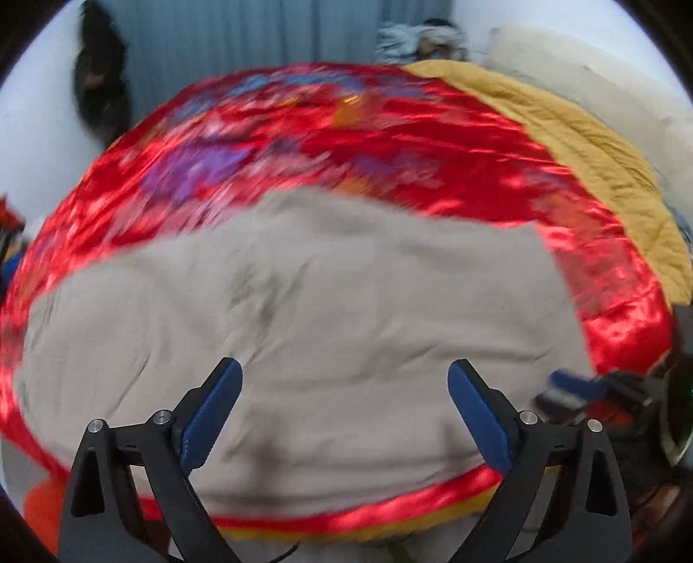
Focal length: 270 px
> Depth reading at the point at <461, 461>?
12.3 centimeters
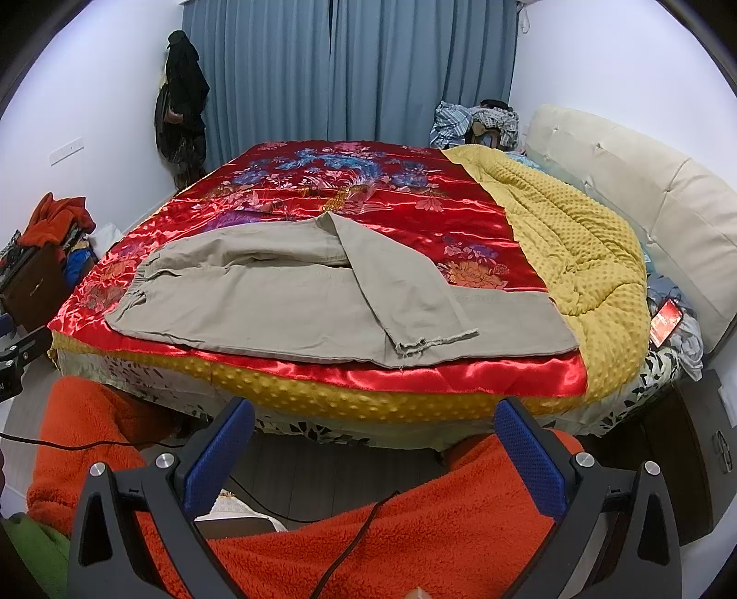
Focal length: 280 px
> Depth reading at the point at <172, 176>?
206.5 centimeters
